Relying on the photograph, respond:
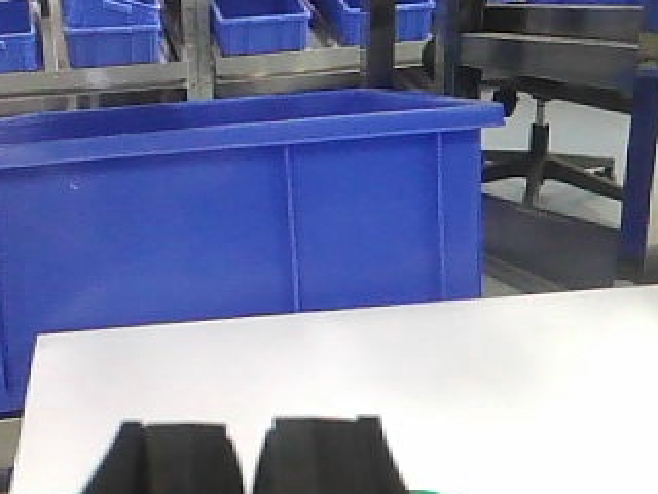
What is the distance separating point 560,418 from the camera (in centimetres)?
52.3

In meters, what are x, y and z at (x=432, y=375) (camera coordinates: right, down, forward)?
(0.058, 0.071, 0.569)

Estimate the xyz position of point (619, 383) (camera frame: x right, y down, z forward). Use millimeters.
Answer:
(156, 73, 559)

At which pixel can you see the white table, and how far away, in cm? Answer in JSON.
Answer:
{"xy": [642, 439], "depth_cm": 50.5}

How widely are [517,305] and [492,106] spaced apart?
13.1 centimetres

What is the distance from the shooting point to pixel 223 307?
0.653 metres

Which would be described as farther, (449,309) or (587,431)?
(449,309)

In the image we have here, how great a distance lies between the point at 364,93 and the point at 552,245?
0.741 ft

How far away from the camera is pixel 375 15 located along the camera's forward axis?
1.351 m

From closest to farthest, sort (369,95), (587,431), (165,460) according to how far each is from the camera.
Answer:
(165,460), (587,431), (369,95)

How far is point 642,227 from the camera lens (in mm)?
708

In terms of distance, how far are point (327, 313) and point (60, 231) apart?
0.177m

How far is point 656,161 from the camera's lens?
685 mm

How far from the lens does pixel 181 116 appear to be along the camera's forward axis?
38.04 inches

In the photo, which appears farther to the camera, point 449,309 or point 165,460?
point 449,309

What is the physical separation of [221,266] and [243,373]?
0.097 metres

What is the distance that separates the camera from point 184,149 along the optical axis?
61.5cm

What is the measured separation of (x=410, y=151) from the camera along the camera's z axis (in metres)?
0.660
